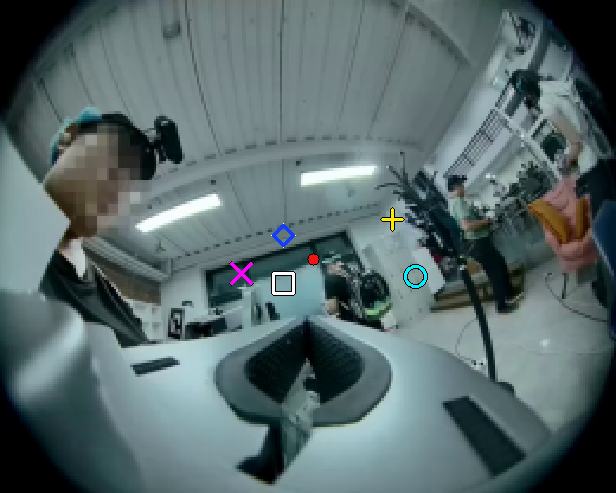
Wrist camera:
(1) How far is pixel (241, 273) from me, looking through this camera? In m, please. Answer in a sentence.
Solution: The camera sees pixel (241, 273) at a depth of 3.2 m.
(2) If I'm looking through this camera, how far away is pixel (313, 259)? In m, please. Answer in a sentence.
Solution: The image puts pixel (313, 259) at a depth of 3.5 m.
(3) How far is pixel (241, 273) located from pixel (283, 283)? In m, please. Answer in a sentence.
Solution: As the crow flies, pixel (241, 273) to pixel (283, 283) is 1.0 m.
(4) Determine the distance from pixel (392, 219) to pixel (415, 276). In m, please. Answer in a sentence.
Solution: Pixel (392, 219) and pixel (415, 276) are 1.8 m apart.
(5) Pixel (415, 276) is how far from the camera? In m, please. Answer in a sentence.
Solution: The depth at pixel (415, 276) is 2.6 m.
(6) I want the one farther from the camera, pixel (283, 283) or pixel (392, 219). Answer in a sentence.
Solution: As for pixel (283, 283) and pixel (392, 219), the farther away is pixel (392, 219).
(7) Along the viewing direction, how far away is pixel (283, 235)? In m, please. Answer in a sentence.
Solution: From the lens, pixel (283, 235) is about 3.2 m away.
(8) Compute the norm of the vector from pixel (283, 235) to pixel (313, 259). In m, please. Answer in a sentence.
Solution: Measured in 3D, the distance from pixel (283, 235) to pixel (313, 259) is 0.9 m.
